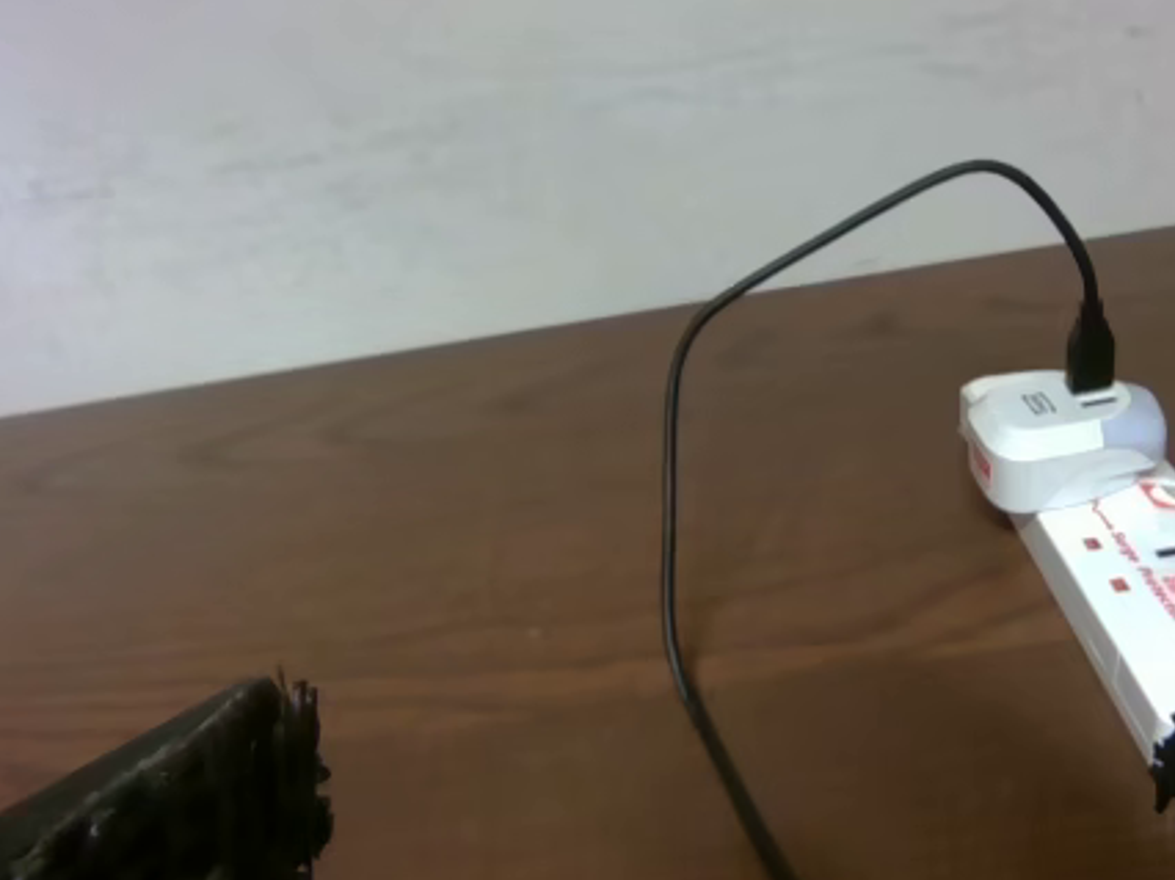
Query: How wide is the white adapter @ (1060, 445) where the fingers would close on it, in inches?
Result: About 3.0 inches across.
